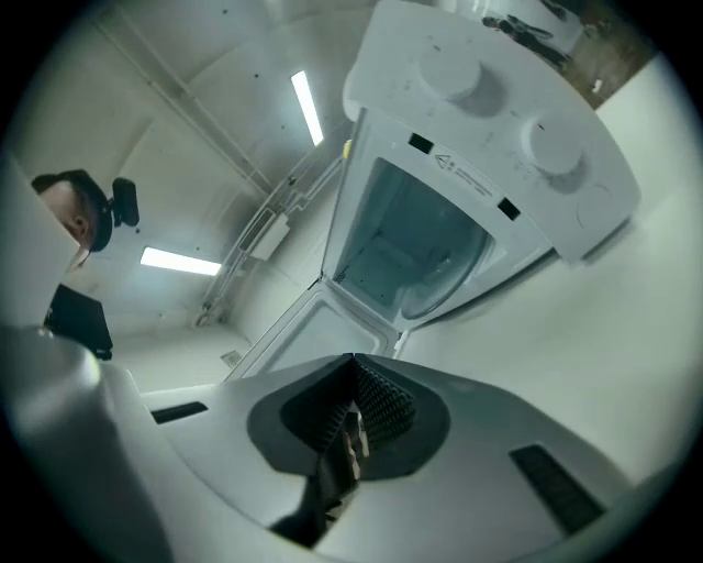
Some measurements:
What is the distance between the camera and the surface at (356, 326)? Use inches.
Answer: approx. 14 in
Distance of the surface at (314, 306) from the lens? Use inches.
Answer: approx. 14 in
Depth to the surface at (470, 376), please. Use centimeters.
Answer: approx. 14 cm
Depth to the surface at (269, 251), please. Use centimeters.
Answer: approx. 306 cm
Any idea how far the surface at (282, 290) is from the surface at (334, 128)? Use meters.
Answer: approx. 3.37 m
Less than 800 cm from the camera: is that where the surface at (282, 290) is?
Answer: yes
